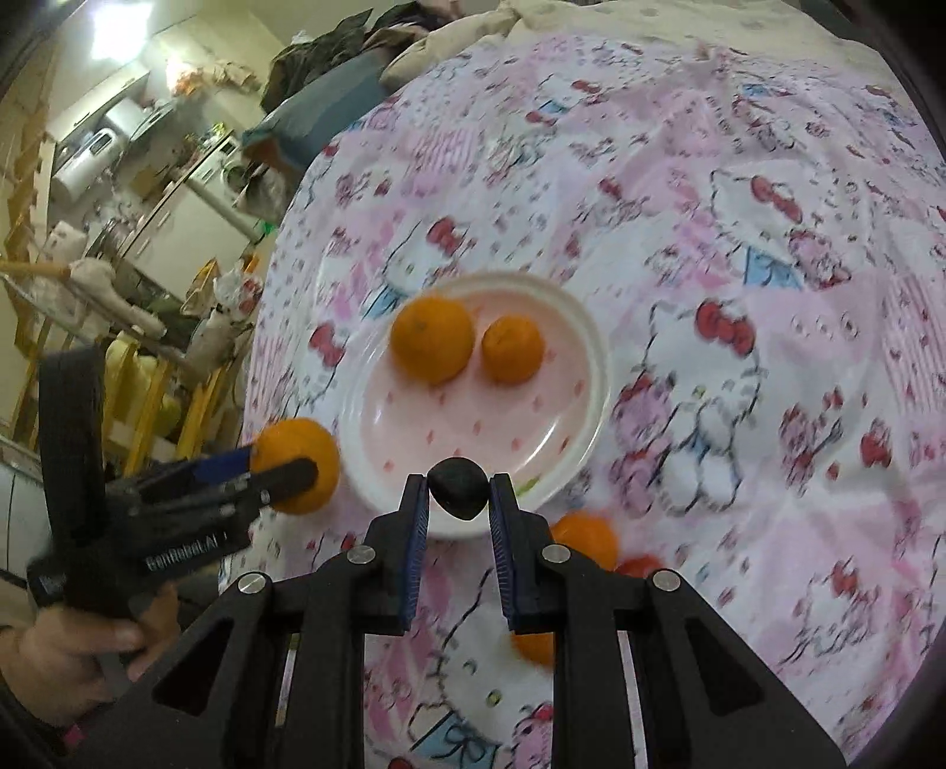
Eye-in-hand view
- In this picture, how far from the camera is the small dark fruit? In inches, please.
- Roughly 4.6 inches
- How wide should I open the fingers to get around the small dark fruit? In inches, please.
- Roughly 0.9 inches
